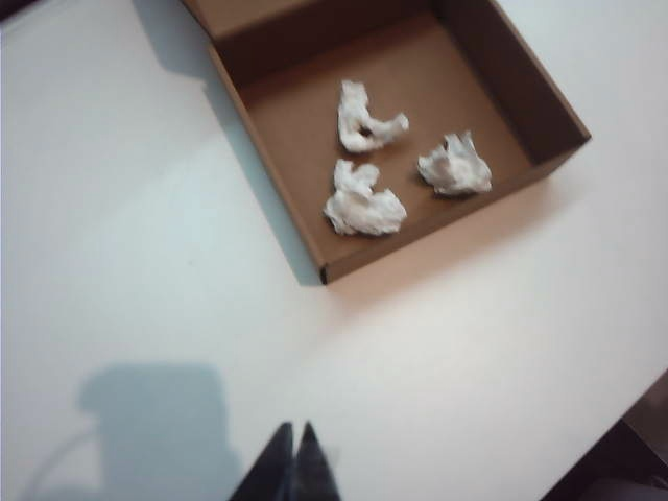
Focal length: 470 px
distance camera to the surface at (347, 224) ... 14.2 inches
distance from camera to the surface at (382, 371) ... 13.6 inches
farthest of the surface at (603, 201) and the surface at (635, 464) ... the surface at (635, 464)
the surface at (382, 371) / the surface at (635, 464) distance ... 38.2 inches
